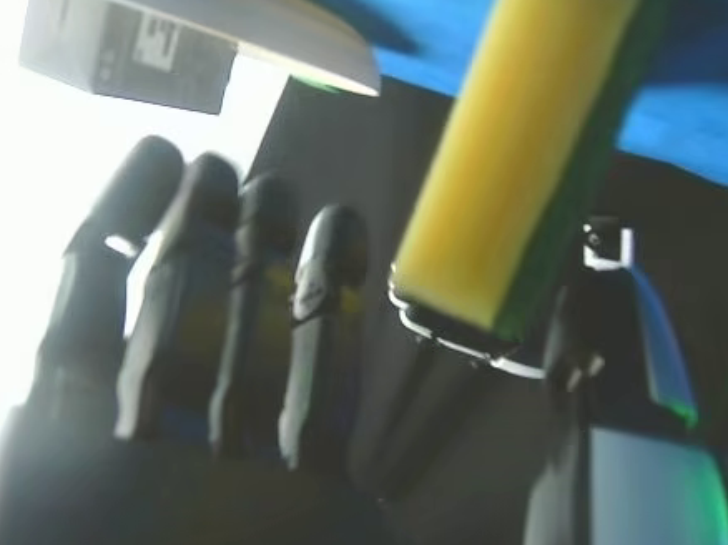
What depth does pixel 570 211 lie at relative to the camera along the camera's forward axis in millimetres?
93

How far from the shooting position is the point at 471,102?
94 mm

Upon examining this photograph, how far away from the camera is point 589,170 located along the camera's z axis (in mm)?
91

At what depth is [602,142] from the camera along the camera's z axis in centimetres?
9.0
